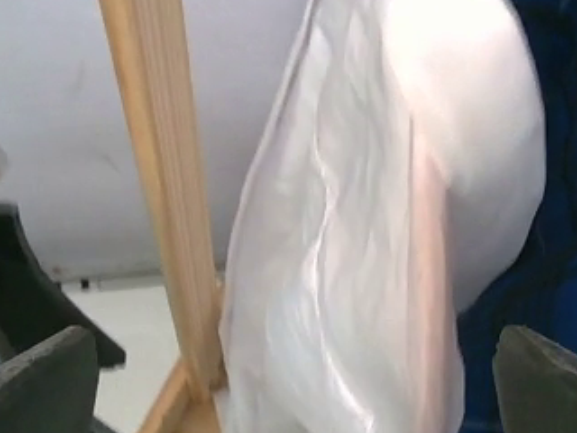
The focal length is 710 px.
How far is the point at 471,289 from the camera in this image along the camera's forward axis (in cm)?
28.5

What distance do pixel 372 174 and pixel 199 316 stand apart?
11.95 inches

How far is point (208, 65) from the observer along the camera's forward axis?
643mm

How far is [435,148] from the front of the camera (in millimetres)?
233

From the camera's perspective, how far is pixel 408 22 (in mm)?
245

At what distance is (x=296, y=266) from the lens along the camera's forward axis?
0.35 meters

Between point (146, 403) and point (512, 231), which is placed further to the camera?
point (146, 403)

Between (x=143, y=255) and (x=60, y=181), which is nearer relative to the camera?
(x=60, y=181)

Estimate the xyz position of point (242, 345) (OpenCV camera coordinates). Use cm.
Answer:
(-3.7, 10.5, 56.9)

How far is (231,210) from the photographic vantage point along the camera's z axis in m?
0.79

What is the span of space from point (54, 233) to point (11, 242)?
37.7 centimetres

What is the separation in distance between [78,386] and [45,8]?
516 mm

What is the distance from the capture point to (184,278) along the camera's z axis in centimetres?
48.3

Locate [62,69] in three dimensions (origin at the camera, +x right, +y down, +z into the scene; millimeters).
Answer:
(-198, -128, 628)

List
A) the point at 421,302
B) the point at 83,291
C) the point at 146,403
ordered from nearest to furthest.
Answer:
the point at 421,302 → the point at 146,403 → the point at 83,291

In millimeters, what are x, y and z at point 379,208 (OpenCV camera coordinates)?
(33, -3, 254)

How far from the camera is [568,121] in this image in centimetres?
37.9

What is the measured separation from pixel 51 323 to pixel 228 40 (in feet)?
1.01

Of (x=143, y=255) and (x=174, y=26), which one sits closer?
(x=174, y=26)

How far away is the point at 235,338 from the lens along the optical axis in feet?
1.89

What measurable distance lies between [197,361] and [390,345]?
38.3 centimetres

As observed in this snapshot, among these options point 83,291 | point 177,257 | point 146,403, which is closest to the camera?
point 177,257

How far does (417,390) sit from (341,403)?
0.245 ft
